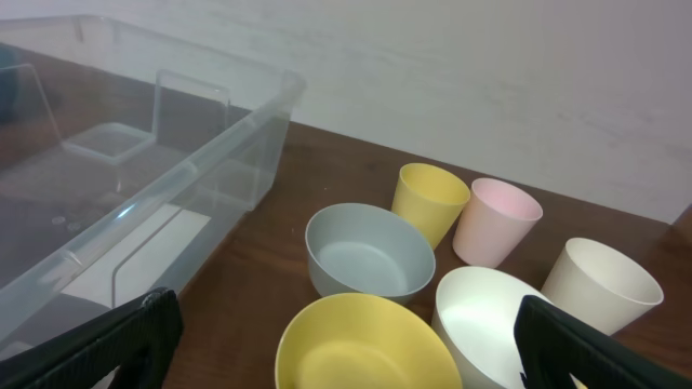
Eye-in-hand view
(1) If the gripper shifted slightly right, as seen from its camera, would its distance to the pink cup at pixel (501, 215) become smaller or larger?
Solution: smaller
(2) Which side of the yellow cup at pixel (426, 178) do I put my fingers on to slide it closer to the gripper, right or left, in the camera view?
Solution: right
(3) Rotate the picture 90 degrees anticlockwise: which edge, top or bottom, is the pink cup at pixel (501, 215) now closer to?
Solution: top
